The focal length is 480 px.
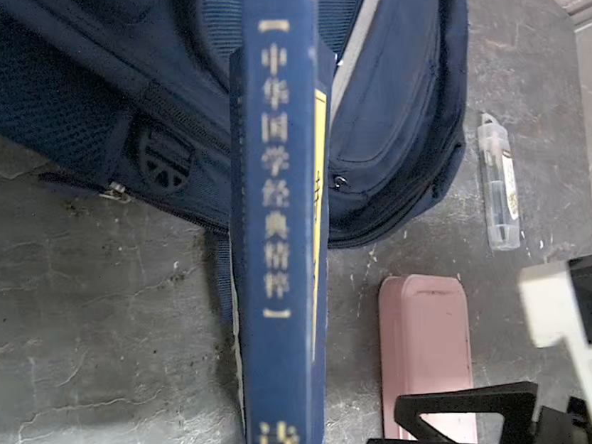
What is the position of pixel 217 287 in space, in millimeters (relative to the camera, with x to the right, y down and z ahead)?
(-49, 38, 290)

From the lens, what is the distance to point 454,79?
0.376 metres

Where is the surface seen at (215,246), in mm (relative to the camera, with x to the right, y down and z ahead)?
(-50, 15, 294)

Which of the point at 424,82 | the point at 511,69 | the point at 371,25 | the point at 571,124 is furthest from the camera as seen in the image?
the point at 571,124

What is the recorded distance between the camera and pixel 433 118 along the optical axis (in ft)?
1.219

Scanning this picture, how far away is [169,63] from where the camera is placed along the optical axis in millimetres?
240

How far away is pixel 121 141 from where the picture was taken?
22.7 centimetres

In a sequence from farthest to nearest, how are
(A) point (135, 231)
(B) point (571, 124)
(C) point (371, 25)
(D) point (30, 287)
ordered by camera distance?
(B) point (571, 124)
(C) point (371, 25)
(A) point (135, 231)
(D) point (30, 287)

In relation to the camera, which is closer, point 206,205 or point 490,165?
point 206,205

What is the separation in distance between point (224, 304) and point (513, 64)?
51.8 cm

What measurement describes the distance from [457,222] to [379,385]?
0.187 metres

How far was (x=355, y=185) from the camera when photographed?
0.321 metres

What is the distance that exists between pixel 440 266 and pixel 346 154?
0.196 meters

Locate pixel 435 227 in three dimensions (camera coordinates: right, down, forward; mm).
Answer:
(130, 6, 450)

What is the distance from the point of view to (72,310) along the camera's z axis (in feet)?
0.773

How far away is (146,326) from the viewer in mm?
258

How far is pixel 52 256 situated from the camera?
0.768 ft

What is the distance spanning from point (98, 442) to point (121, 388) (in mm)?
25

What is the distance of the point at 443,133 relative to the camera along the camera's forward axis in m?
0.361

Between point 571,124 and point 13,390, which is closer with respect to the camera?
point 13,390

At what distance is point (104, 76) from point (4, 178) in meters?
0.067

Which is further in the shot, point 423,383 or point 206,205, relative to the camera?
point 423,383

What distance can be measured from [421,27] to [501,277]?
0.274 metres
